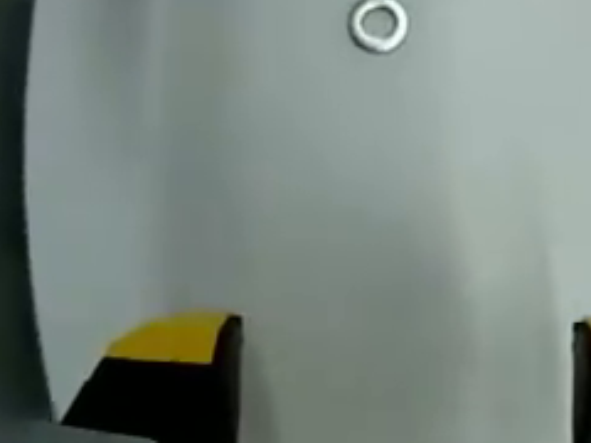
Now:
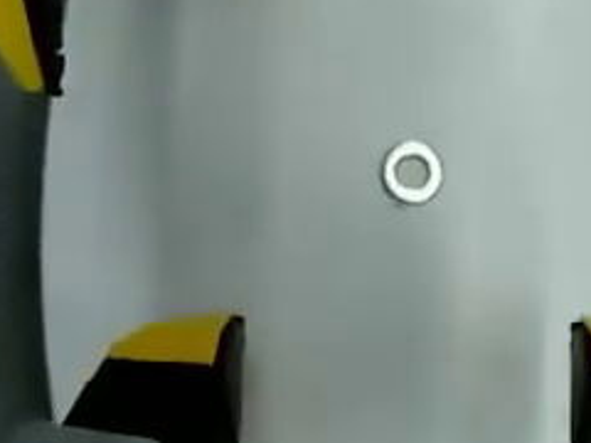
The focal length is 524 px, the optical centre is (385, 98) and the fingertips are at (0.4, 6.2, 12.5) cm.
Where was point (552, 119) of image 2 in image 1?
out of view
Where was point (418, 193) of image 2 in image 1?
[386, 41]
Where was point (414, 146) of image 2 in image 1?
[379, 0]
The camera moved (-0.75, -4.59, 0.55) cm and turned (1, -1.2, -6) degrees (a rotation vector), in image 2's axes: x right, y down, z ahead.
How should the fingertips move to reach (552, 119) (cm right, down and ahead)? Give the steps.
Match in image 1: out of view, so can't triangulate
Estimated depth ≈ 16.8 cm
Right of the camera ≈ 5.6 cm
Down from the camera ≈ 0.7 cm
Offset = (right, down, depth) - fingertips = (5.6, 0.7, 16.8) - (0.4, 6.2, 12.5) = (5.2, -5.5, 4.3) cm
Would closing now pinch that exact spot? no
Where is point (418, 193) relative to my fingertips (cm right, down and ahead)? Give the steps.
Match in image 1: (386, 41)
Lens distortion: small
Corrected for the turn = (386, 41) rotated by (-1, 1.2, 6) degrees = (402, 51)
Parallax in y = 51 - 193 = -142 px
Pixels from centre = 51 - 98 = -47 px
Depth = (focal length × move down - pixels from centre × move ahead) / parallax = (524 × (-4.59) - (-47) × 0.55) / (-142) = (-2405.16 - (-25.85)) / (-142) = -2379.31 / (-142) = 16.8 cm
Right of the camera = (x - centre x) × depth / focal length = (418 - 385) × 16.8 / 524 = 1.1 cm
Down from the camera = (y - centre y) × depth / focal length = (193 - 98) × 16.8 / 524 = 3.0 cm
Offset = (right, down, depth) - fingertips = (1.1, 3.0, 16.8) - (0.4, 6.2, 12.5) = (0.7, -3.2, 4.3) cm
Would closing now pinch that exact spot? no
